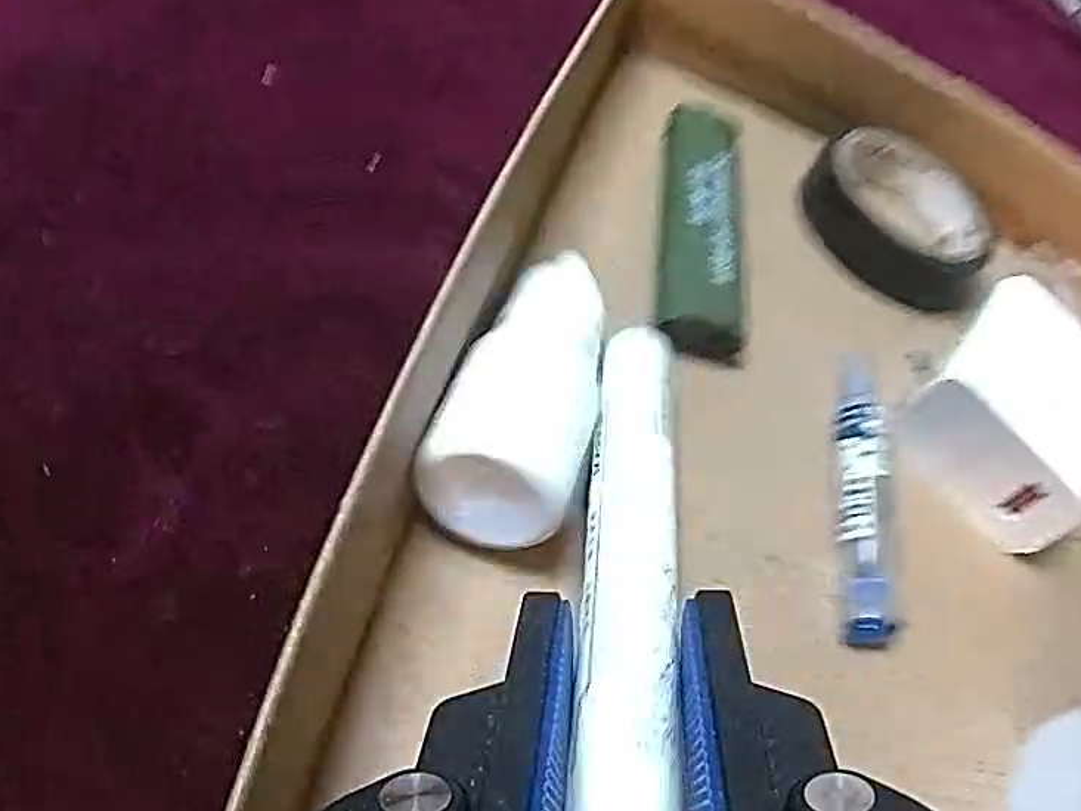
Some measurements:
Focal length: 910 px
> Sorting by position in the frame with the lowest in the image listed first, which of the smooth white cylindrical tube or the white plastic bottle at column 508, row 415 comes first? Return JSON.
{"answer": "the smooth white cylindrical tube"}
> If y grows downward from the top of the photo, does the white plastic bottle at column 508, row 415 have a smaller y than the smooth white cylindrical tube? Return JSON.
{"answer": "yes"}
